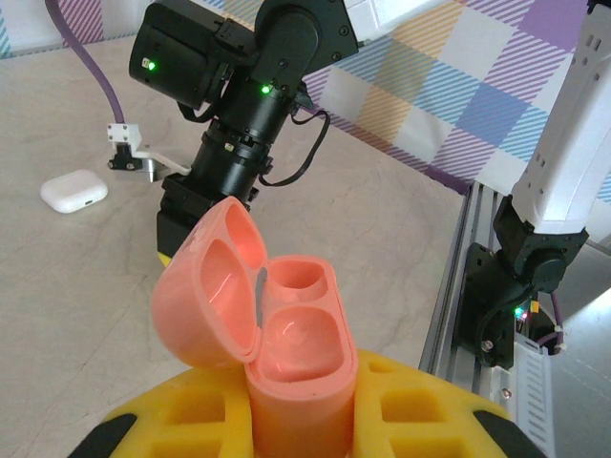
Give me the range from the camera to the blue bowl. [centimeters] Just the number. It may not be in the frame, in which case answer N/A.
N/A
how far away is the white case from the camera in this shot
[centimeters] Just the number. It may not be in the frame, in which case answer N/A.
38.9
